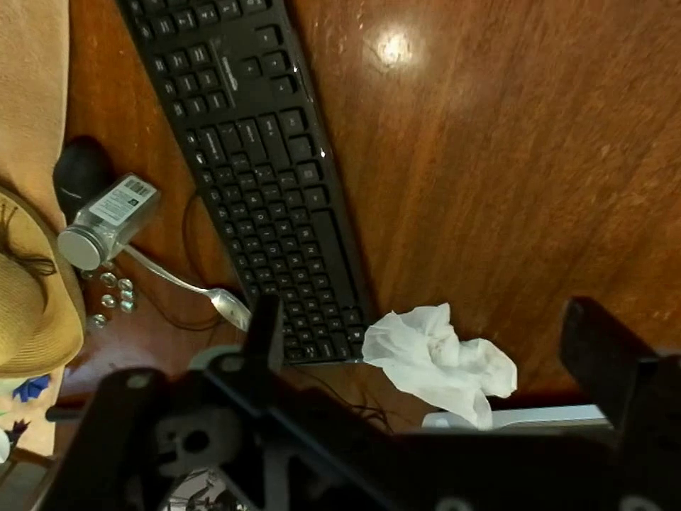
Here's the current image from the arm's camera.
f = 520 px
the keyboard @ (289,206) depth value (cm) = 48
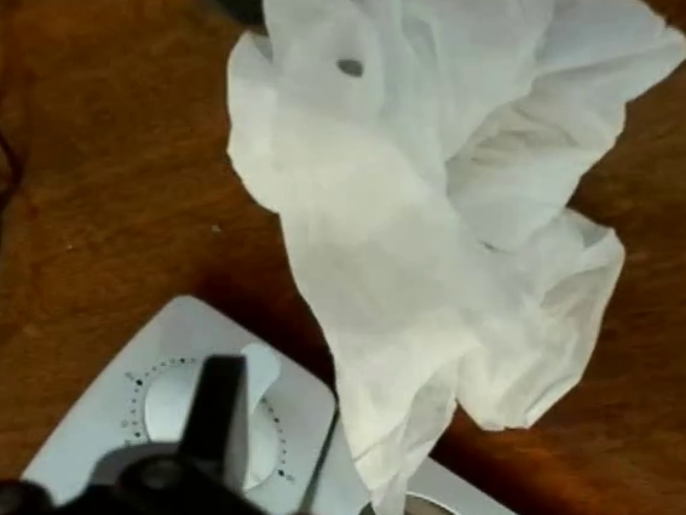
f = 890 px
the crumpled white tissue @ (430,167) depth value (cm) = 22
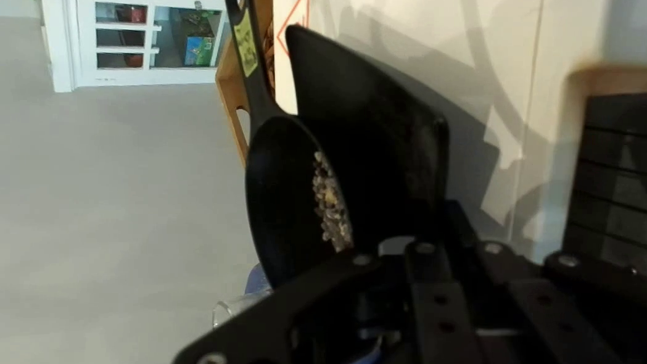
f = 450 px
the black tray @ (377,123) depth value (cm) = 17
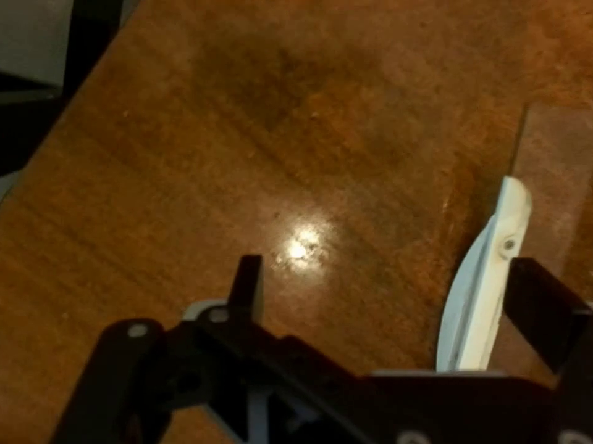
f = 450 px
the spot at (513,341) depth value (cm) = 30
